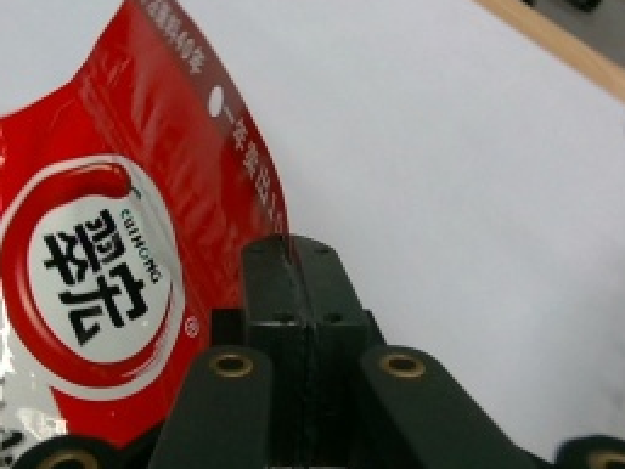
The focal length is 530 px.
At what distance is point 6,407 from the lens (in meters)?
0.13

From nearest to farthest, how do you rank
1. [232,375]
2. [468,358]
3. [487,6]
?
[232,375] < [468,358] < [487,6]

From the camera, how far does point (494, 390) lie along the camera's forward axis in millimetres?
205

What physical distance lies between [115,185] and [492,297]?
157 mm

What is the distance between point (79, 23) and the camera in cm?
22.7

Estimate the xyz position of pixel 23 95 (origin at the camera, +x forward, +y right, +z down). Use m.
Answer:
(0.194, -0.114, -0.055)

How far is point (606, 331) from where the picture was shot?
0.798 ft

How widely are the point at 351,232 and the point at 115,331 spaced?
10.3cm

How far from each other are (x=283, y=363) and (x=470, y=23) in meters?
0.32

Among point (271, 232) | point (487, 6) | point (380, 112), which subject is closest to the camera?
point (271, 232)

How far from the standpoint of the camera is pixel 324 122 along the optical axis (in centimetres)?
25.0

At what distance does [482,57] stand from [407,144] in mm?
107

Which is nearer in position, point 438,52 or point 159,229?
point 159,229

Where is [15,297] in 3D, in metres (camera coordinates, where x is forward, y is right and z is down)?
(0.150, -0.090, 0.019)

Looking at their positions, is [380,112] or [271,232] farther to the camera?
[380,112]

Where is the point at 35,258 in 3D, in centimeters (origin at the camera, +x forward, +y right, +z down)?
(15.8, -8.8, 0.8)

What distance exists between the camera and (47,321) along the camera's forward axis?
0.15 meters

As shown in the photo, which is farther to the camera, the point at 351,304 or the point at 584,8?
the point at 584,8

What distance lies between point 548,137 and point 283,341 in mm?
271

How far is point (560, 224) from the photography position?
0.27m

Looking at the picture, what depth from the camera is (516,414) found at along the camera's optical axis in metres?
0.20

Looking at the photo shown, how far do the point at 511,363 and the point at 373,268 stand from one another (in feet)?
0.21

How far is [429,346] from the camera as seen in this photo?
0.669ft
